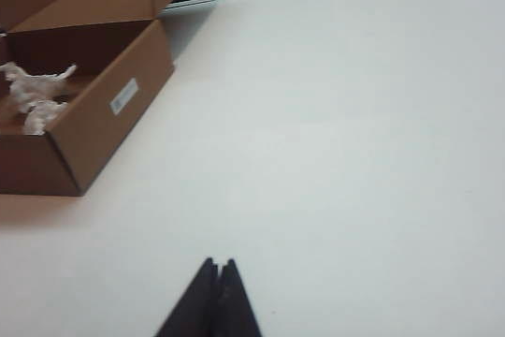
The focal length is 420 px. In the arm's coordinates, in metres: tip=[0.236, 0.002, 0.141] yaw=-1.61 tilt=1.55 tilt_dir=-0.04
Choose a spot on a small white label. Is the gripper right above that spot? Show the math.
Small white label: pixel (125, 96)
Spot straight below the gripper: below the image
Gap right in the image ≈ -0.132 m
Gap up in the image ≈ 0.261 m
Image right, in the arm's axes = (cos(yaw), sin(yaw)) = (cos(-1.61), sin(-1.61)) = (-0.039, -0.999)
Image up, in the arm's axes = (-sin(yaw), cos(yaw)) = (0.999, -0.039)
Move = gap right × image right + gap up × image up = -0.132 × (-0.039, -0.999) + 0.261 × (0.999, -0.039) = (0.266, 0.122) m
Target = tip + move = (0.236, 0.002) + (0.266, 0.122) = (0.502, 0.124) m
Distance to move = √(0.266² + 0.122²) = 0.293 m
Lined up (within 0.02 m)? 0.293 ≥ 0.02, so no
